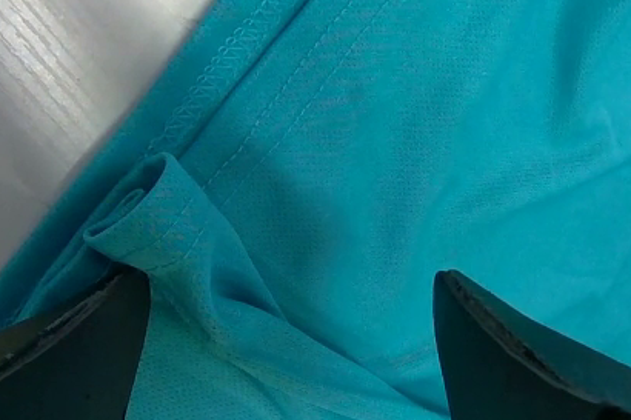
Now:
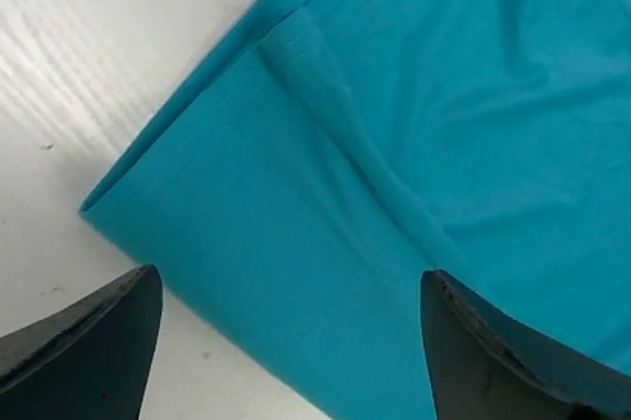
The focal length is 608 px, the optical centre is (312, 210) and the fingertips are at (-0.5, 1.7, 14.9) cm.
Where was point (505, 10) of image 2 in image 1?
[563, 44]
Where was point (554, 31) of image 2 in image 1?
[625, 69]
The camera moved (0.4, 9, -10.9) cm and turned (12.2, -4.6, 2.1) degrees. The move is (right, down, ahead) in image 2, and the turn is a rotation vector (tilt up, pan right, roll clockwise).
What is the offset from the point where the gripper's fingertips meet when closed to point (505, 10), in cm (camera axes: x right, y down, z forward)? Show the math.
In image 1: (563, 44)
Lens distortion: small
Corrected for the turn = (563, 44) rotated by (-12.2, 4.6, -2.1) degrees = (608, 164)
Disparity in y = 164 - 10 = 154 px
Pixels from centre = 164 - 210 = -46 px
Depth = (focal length × move down - pixels from centre × move ahead) / disparity = (608 × 9 - (-46) × (-10.9)) / 154 = (5472 - 501.4) / 154 = 4970.6 / 154 = 32.3 cm
Right of the camera ≈ 10.4 cm
Down from the camera ≈ -10.7 cm
Offset = (right, down, depth) - fingertips = (10.4, -10.7, 32.3) - (-0.5, 1.7, 14.9) = (10.9, -12.4, 17.4) cm
Between the fingers? no
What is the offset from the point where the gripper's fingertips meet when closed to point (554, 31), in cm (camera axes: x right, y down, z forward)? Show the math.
In image 1: (625, 69)
Lens distortion: small
Corrected for the turn = (625, 69) rotated by (-12.2, 4.6, -2.1) degrees = (676, 185)
Disparity in y = 185 - 31 = 154 px
Pixels from centre = 185 - 210 = -25 px
Depth = (focal length × move down - pixels from centre × move ahead) / disparity = (608 × 9 - (-25) × (-10.9)) / 154 = (5472 - 272.5) / 154 = 5199.5 / 154 = 33.8 cm
Right of the camera ≈ 13.6 cm
Down from the camera ≈ -10.0 cm
Offset = (right, down, depth) - fingertips = (13.6, -10.0, 33.8) - (-0.5, 1.7, 14.9) = (14.1, -11.7, 18.9) cm
Between the fingers? no
